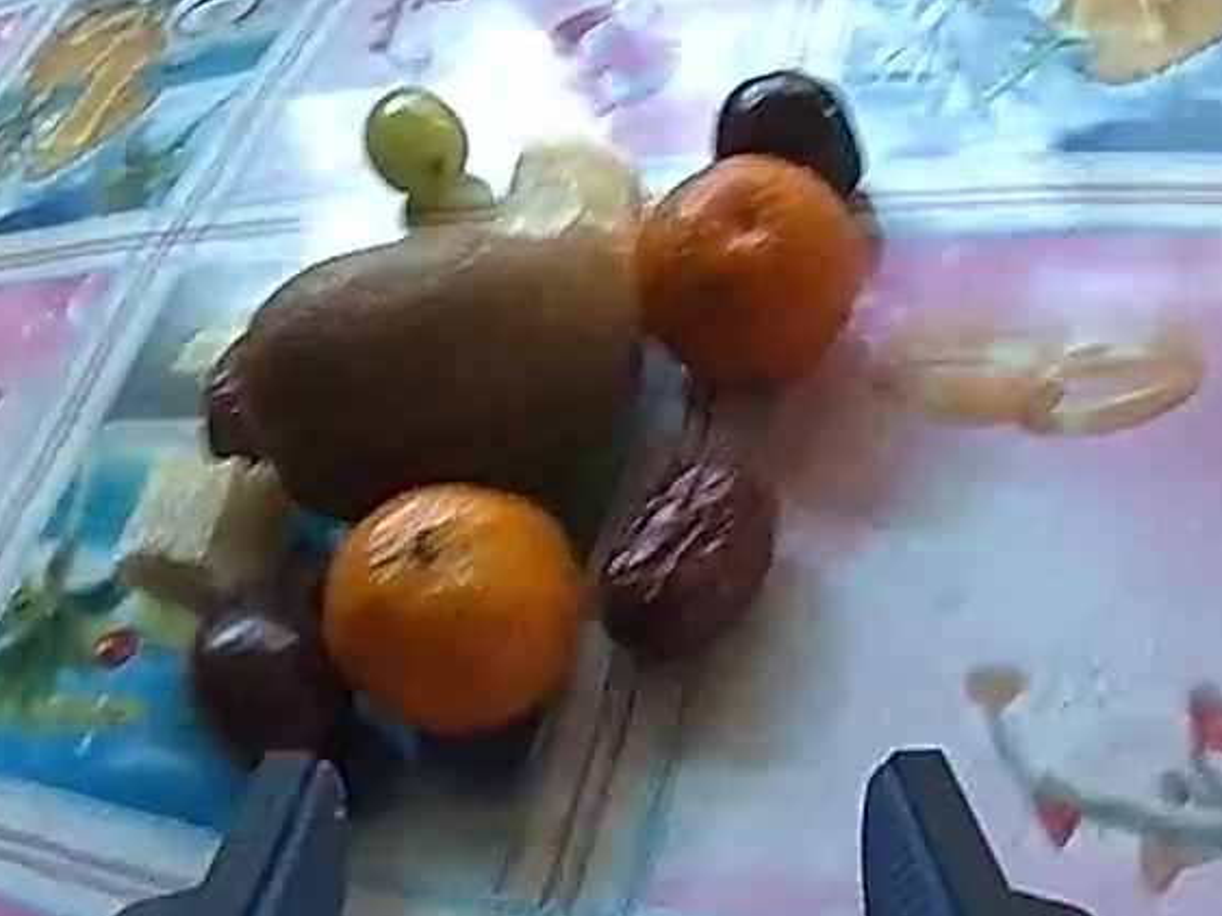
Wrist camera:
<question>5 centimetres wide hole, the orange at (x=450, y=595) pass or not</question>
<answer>yep</answer>
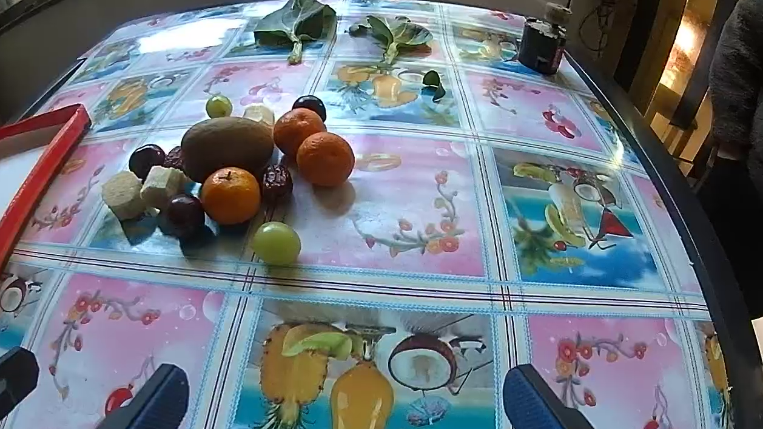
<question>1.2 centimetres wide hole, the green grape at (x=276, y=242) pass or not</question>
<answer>nope</answer>
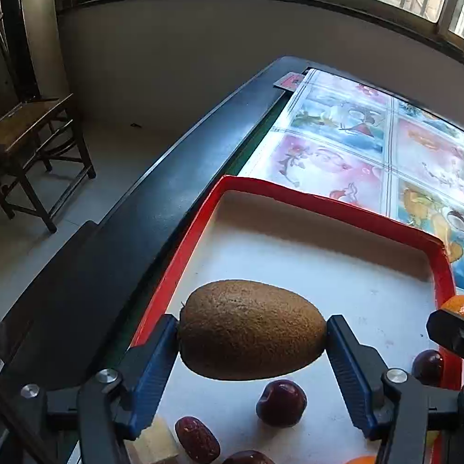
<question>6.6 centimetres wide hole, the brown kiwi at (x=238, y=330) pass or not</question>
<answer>yep</answer>
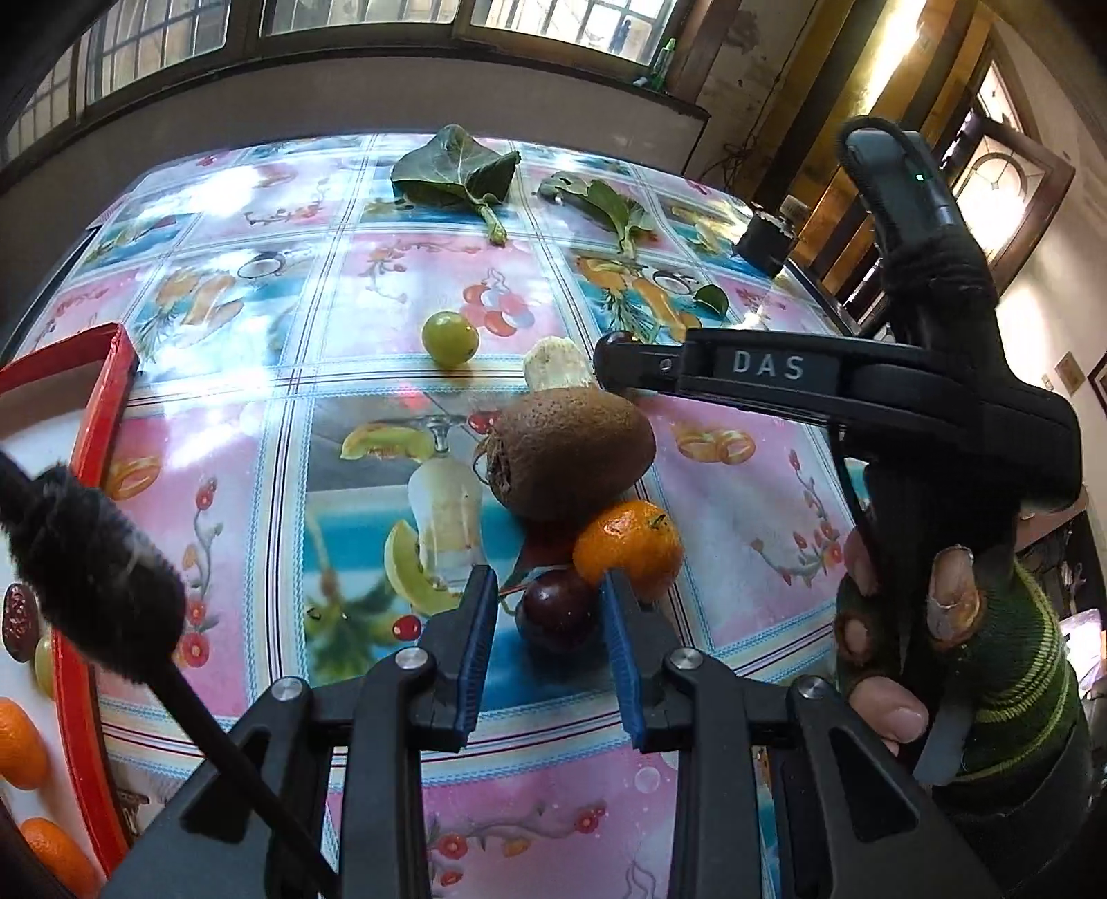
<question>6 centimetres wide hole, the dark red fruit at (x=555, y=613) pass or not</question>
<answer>yep</answer>
